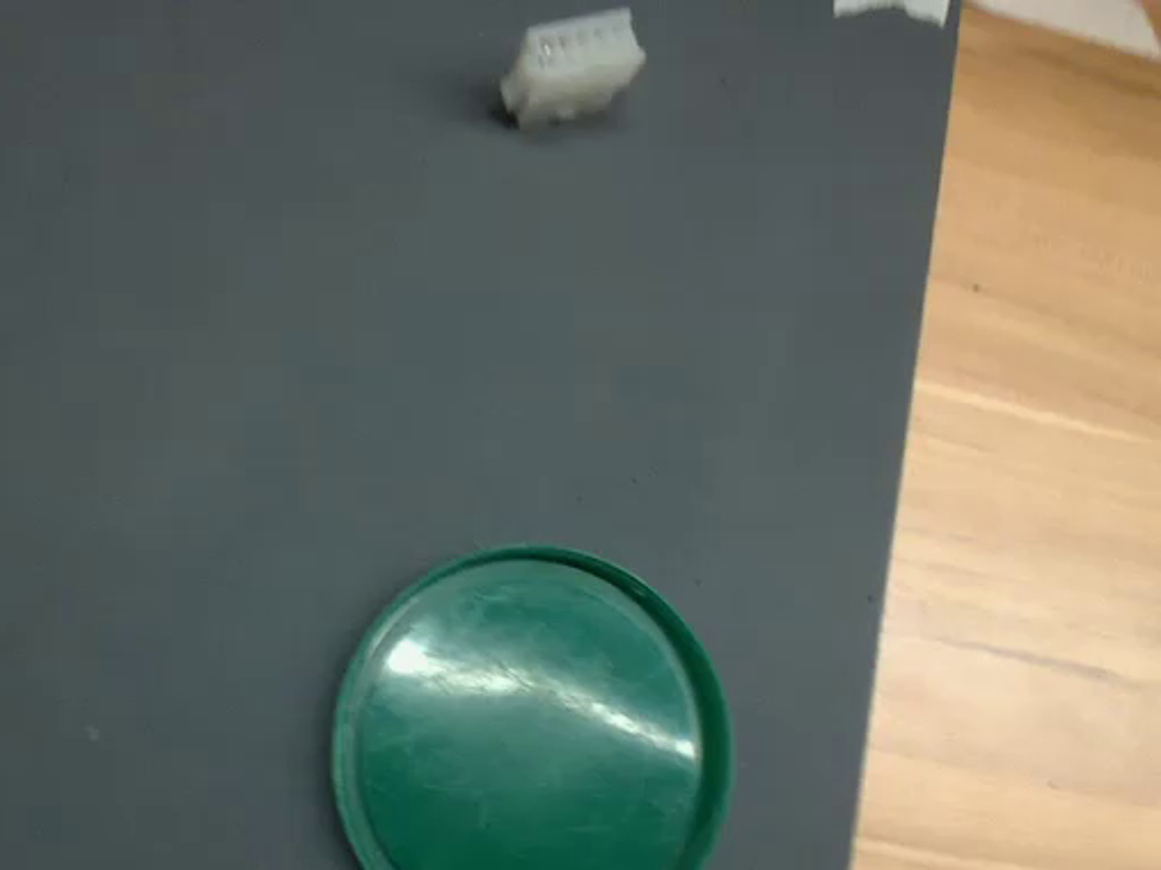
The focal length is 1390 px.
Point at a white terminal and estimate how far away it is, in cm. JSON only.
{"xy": [573, 67], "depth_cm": 30.4}
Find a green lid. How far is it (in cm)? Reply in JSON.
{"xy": [530, 749], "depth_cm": 29.8}
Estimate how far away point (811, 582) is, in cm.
31.9
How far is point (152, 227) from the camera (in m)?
0.303
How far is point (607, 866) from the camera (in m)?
0.297
